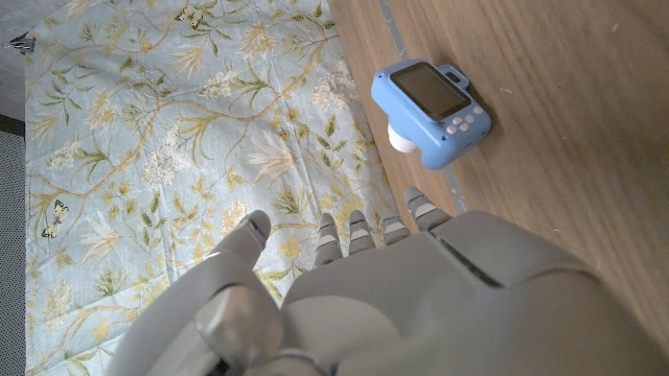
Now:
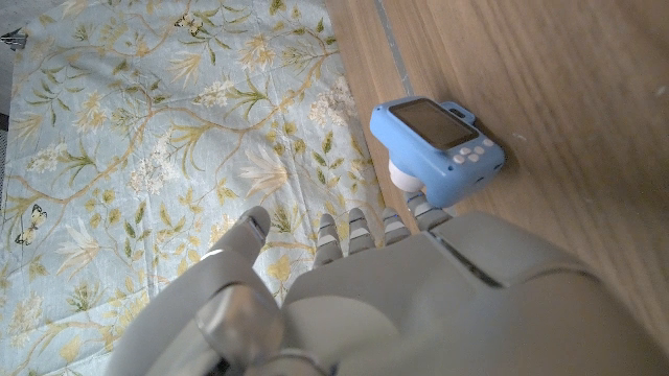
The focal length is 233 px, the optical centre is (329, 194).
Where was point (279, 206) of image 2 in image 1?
[287, 189]
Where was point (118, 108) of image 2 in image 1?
[127, 104]
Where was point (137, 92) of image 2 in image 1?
[144, 87]
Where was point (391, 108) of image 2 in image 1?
[392, 75]
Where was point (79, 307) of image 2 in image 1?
[106, 292]
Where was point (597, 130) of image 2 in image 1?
[569, 72]
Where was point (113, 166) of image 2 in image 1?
[126, 160]
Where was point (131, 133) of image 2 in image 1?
[141, 127]
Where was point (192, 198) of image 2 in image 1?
[204, 186]
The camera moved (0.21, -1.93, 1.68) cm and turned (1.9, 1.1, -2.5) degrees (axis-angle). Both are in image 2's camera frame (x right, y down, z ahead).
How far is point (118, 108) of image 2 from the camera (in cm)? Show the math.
In image 1: (127, 104)
Lens distortion: small, but non-square pixels can throw off triangulation
Depth by eye: about 55.8 cm
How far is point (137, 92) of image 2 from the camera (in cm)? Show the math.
In image 1: (144, 87)
Lens distortion: small, but non-square pixels can throw off triangulation
Depth by eye: about 56.7 cm
